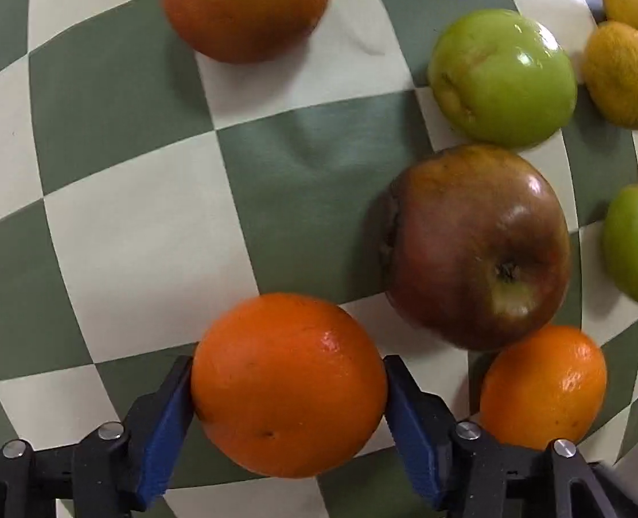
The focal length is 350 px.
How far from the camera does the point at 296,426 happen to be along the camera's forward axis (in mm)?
91

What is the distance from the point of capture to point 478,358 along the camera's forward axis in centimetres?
15.4

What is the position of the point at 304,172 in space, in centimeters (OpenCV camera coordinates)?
(-0.5, -3.4, 13.5)

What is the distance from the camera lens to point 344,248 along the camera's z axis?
0.140m

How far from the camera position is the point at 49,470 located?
2.15 inches

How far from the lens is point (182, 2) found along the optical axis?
0.080 m

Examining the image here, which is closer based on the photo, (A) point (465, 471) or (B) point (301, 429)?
(A) point (465, 471)

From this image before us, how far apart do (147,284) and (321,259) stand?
7.3 cm

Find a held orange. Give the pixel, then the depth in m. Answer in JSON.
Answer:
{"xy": [288, 386], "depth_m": 0.091}

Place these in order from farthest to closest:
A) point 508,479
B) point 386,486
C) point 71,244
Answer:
point 386,486 → point 71,244 → point 508,479

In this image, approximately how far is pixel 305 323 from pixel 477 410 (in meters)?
0.120

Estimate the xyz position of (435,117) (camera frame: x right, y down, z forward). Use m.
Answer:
(0.051, -0.061, 0.138)

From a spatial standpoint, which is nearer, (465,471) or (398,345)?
(465,471)

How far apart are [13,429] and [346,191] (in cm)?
23.0

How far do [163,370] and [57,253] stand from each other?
0.073 metres

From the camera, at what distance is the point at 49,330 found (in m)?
0.128

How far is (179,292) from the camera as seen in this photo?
135mm

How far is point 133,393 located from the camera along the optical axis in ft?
0.449
